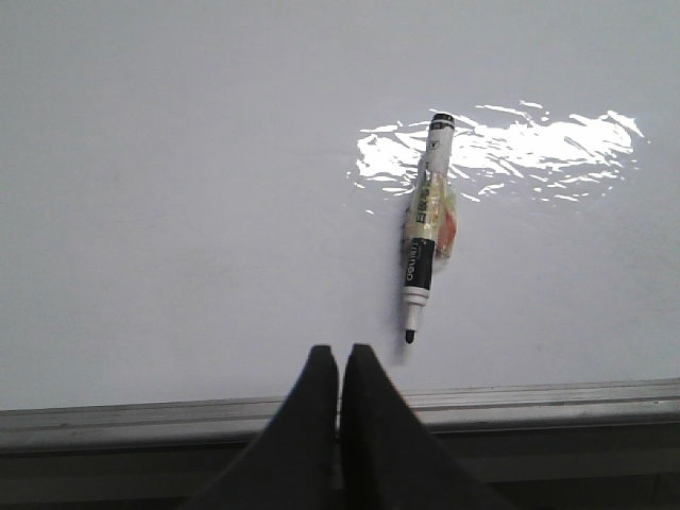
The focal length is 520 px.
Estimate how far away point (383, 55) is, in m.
0.361
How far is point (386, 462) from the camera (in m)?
0.071
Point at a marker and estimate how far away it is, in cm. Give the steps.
Location: (430, 223)
Edges: (427, 298), (434, 115)
Size in the image = √((434 - 427)² + (298 - 115)²) = 183 px
Physical size ≈ 11.1 cm
Distance from the camera = focal length · physical size / size in the image = 520 · 11.1 / 183 = 31.5 cm
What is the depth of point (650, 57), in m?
0.362
